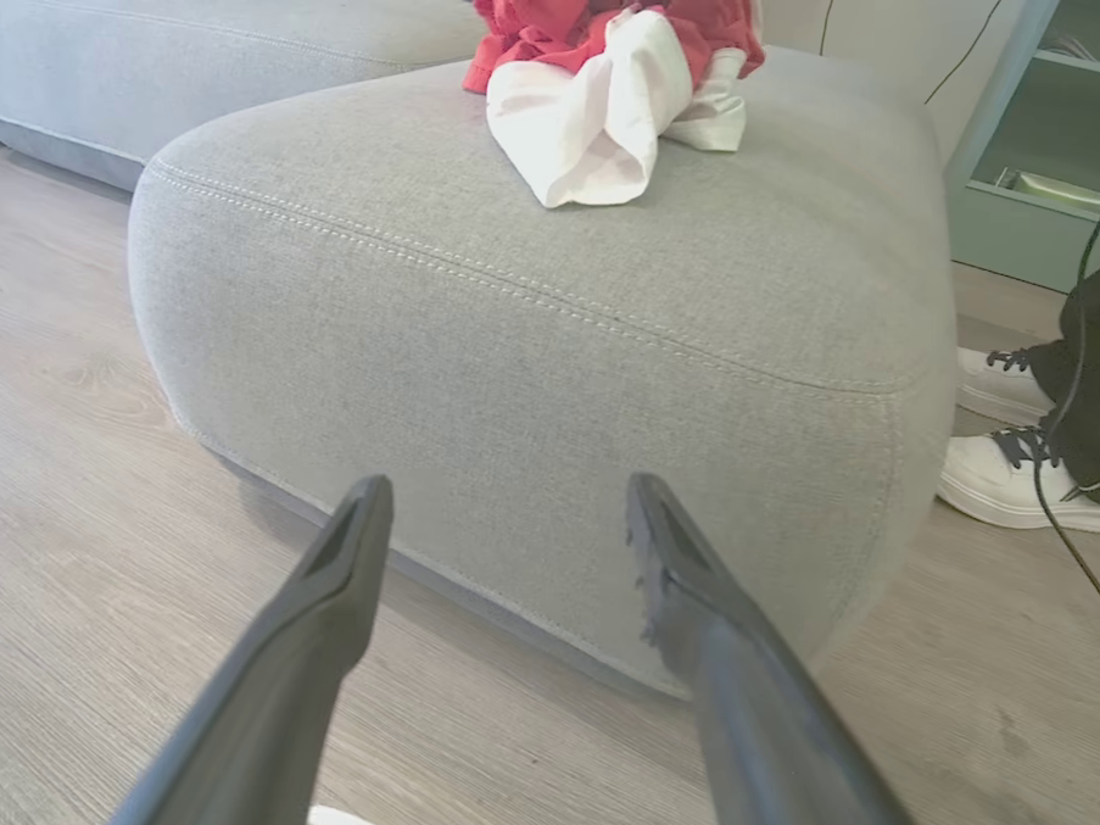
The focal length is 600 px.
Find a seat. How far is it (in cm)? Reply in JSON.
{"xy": [542, 364], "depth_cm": 29.7}
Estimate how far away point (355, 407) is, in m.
0.37
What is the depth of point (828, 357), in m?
0.27
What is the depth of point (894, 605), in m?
0.59
